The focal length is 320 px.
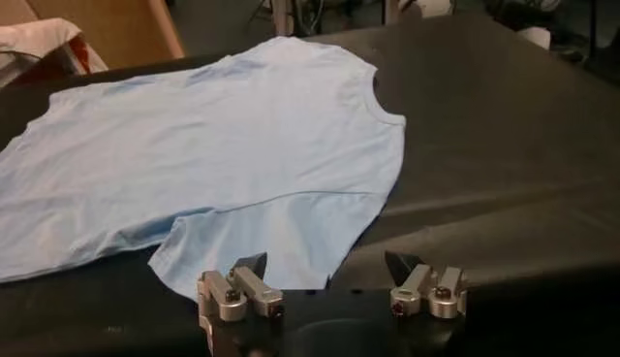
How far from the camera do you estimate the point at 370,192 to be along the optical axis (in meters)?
0.326

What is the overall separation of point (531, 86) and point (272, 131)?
14.45 inches

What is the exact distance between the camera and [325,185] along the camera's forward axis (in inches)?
13.40

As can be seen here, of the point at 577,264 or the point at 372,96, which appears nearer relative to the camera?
the point at 577,264

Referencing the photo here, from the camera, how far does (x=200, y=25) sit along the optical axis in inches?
145.33

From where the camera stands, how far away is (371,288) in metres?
0.254

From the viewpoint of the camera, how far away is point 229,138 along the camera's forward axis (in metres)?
0.428

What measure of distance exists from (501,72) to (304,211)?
393mm

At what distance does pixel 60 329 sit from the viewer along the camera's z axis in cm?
25.7

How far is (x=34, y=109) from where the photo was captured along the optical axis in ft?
1.851

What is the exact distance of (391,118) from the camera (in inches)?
16.58

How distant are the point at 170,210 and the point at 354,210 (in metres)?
0.191

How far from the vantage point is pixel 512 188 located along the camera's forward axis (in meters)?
0.313

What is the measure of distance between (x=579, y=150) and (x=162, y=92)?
0.602m

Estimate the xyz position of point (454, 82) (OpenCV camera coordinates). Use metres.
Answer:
(0.213, -0.151, 0.473)

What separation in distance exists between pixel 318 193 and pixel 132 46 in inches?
78.95

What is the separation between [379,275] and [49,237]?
0.336 m

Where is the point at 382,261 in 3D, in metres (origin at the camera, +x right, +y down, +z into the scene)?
(0.059, 0.065, 0.270)

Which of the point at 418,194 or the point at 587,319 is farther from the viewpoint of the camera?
the point at 418,194

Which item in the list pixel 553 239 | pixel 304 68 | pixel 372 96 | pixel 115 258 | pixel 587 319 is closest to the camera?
pixel 587 319

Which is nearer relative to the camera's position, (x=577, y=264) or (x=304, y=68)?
(x=577, y=264)

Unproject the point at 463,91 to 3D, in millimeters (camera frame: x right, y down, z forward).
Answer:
(216, -132, 452)

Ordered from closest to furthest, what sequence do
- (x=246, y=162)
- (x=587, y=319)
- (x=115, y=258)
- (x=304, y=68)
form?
(x=587, y=319)
(x=115, y=258)
(x=246, y=162)
(x=304, y=68)
